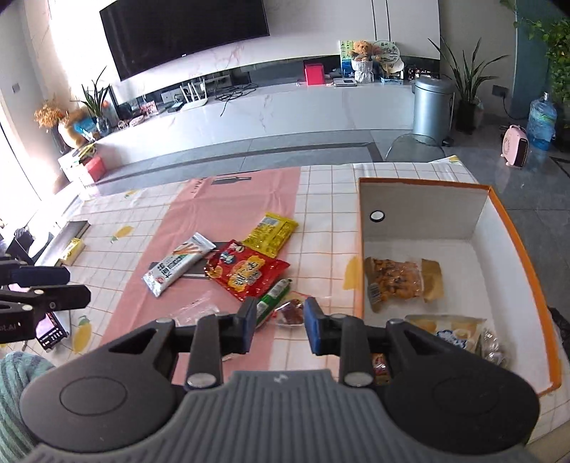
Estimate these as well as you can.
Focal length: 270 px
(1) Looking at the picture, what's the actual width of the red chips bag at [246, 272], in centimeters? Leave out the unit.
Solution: 7.6
